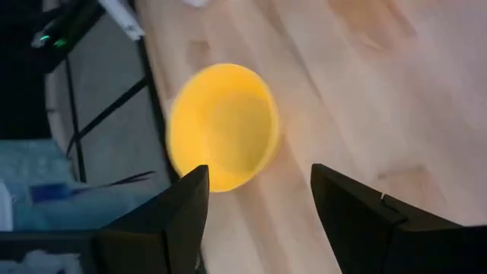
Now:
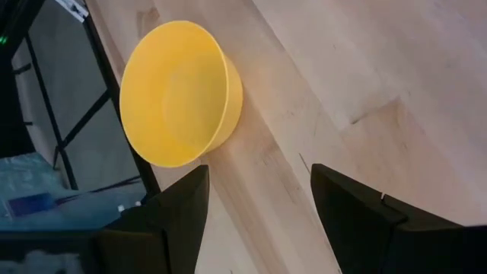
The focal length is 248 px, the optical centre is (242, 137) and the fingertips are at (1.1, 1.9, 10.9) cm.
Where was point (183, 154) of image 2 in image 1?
[220, 179]
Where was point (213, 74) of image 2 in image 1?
[257, 113]
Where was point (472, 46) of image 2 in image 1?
out of view
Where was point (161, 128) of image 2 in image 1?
[202, 154]
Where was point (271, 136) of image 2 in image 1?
[301, 176]
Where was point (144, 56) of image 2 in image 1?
[195, 91]
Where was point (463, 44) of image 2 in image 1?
out of view
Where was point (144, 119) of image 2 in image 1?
[189, 145]
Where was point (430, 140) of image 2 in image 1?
[449, 207]
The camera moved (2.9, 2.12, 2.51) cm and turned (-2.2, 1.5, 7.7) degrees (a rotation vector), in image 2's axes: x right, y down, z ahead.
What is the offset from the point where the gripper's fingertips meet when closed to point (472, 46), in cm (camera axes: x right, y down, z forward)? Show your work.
In image 1: out of view, so can't triangulate
Depth by eye ≈ 14.5 cm
Right of the camera ≈ 13.6 cm
Down from the camera ≈ -5.4 cm
Offset = (right, down, depth) − fingertips = (13.6, -5.4, 14.5) − (1.1, 1.9, 10.9) = (12.5, -7.3, 3.6) cm
Between the fingers? no
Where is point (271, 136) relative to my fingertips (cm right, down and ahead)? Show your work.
In image 1: (301, 176)
Lens distortion: small
Corrected for the turn = (301, 176) rotated by (2.2, -1.5, -7.7) degrees = (298, 158)
Disparity in x = 298 − 271 = 27 px
Pixels from centre = 298 − 242 = 56 px
Depth = (focal length × move right − pixels from centre × move ahead) / disparity = (248 × 2.9 − 56 × 2.51) / 27 = (719.2 − 140.56) / 27 = 578.64 / 27 = 21.4 cm
Right of the camera = (x − centre x) × depth / focal length = (271 − 242) × 21.4 / 248 = 2.5 cm
Down from the camera = (y − centre y) × depth / focal length = (136 − 137) × 21.4 / 248 = -0.1 cm
Offset = (right, down, depth) − fingertips = (2.5, -0.1, 21.4) − (1.1, 1.9, 10.9) = (1.4, -2.0, 10.5) cm
Between the fingers? no
